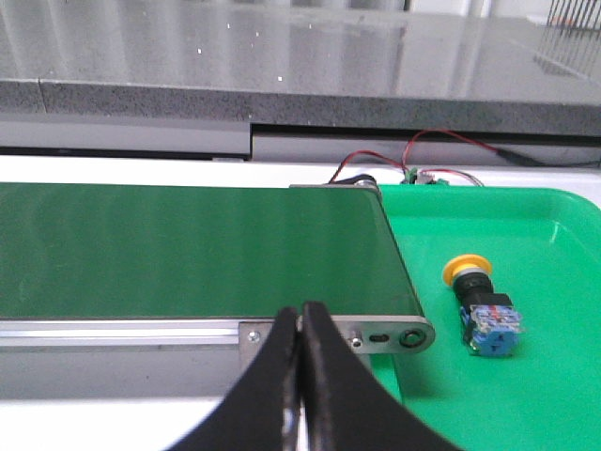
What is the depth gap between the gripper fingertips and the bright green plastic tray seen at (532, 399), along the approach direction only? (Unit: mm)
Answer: 137 mm forward.
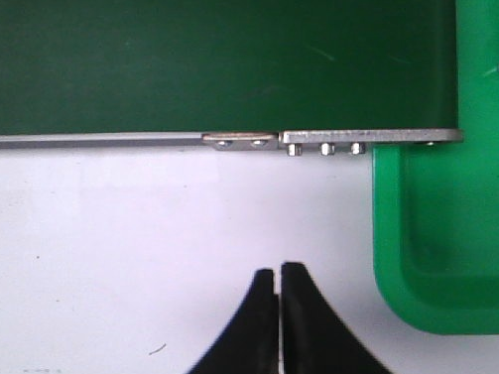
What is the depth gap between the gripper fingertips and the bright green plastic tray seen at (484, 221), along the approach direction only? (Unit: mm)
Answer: 155 mm forward.
